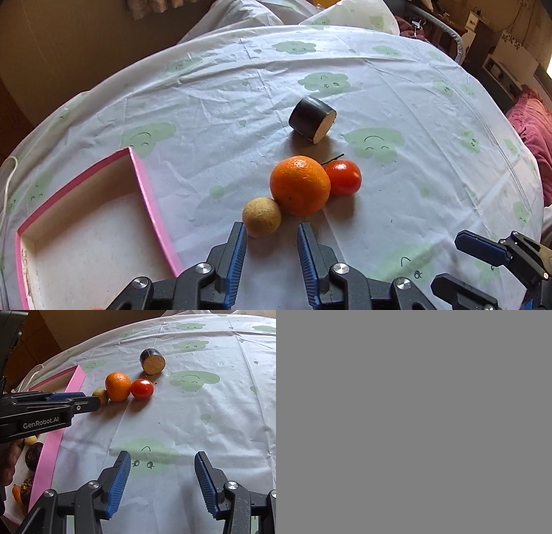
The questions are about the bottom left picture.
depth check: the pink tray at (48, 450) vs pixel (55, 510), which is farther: The pink tray at (48, 450).
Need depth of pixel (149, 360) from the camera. 8 inches.
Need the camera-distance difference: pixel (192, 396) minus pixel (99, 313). -37 inches.
